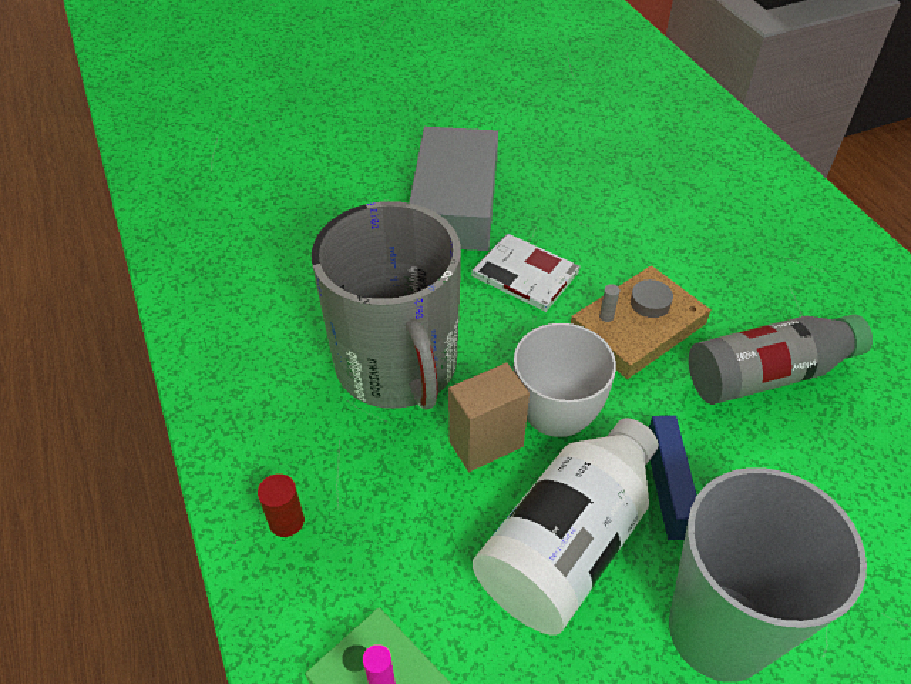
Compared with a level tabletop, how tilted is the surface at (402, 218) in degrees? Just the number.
89
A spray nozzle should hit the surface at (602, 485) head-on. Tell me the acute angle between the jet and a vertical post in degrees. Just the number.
14
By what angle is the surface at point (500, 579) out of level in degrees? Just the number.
90
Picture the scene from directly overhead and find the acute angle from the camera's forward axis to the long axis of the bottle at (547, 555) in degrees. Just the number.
38
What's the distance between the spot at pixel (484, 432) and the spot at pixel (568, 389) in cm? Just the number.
9.4
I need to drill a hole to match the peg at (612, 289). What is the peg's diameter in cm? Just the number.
1.1
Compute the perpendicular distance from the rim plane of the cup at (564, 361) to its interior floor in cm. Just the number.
4.9
